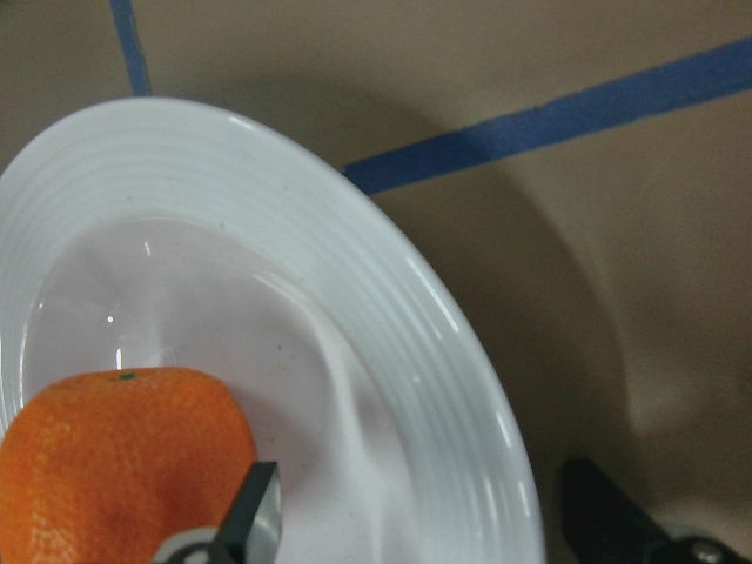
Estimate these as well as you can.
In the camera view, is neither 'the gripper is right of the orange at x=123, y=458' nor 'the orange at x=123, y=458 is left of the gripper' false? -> yes
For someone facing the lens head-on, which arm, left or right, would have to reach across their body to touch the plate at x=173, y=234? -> left
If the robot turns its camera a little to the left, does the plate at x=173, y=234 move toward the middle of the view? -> yes
